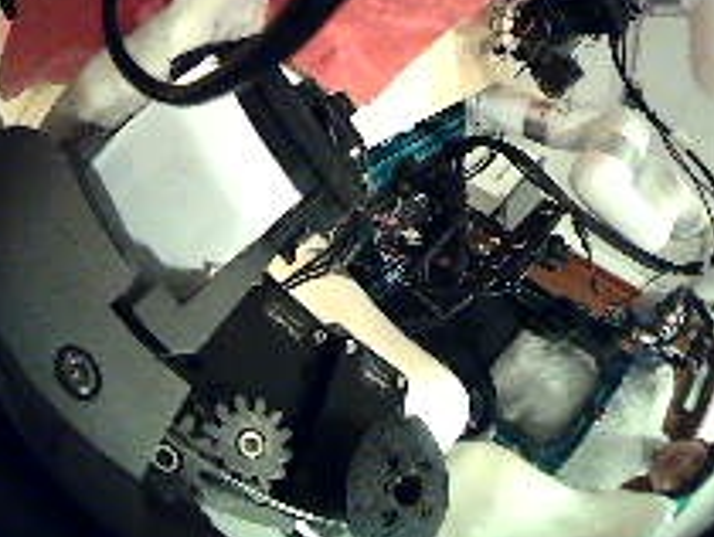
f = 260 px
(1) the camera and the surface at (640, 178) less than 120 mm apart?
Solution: Nope.
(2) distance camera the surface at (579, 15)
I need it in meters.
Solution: Approximately 0.096 m.
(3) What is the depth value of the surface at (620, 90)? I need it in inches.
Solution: Maybe 19.6 in.
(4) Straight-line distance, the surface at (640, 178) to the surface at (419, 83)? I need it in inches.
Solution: 13.4 in or so.
